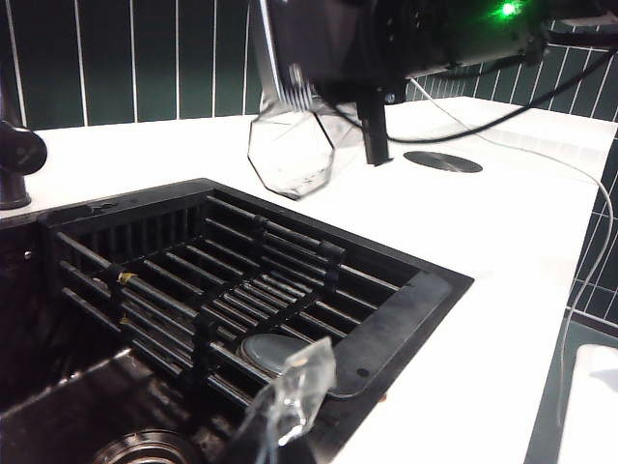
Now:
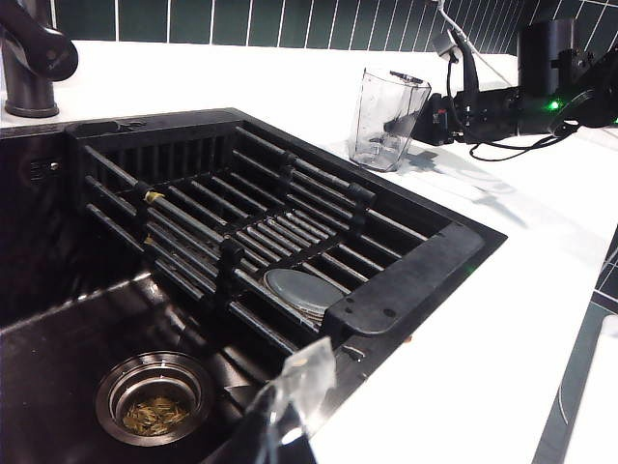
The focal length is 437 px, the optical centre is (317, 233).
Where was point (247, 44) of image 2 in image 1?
[214, 116]
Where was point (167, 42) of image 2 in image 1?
[135, 121]
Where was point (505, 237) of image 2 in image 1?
[472, 280]
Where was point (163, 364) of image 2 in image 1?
[148, 444]
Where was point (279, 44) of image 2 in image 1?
[244, 113]
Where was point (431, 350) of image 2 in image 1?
[406, 406]
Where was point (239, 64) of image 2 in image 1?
[207, 134]
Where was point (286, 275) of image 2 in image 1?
[263, 341]
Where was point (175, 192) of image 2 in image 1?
[150, 266]
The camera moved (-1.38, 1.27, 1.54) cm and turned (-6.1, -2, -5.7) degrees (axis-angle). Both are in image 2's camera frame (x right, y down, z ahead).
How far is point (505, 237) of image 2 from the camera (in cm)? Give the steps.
Same point in image 1: (472, 280)
Lens distortion: small
Corrected for the turn = (472, 280) rotated by (6.1, 2, 5.7) degrees = (485, 250)
Shift in x = 485 - 505 = -20 px
Pixels from centre = 485 - 317 = 168 px
Depth = (focal length × move right - pixels from centre × move ahead) / shift = (437 × (-1.38) - 168 × 1.54) / (-20) = (-603.06 - 258.72) / (-20) = -861.78 / (-20) = 43.1 cm
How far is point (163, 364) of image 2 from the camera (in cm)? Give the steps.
Same point in image 1: (148, 444)
Lens distortion: small
Corrected for the turn = (148, 444) rotated by (6.1, 2, 5.7) degrees = (155, 371)
Shift in x = 155 - 163 = -8 px, too small to triangulate
Depth ≈ 46.8 cm
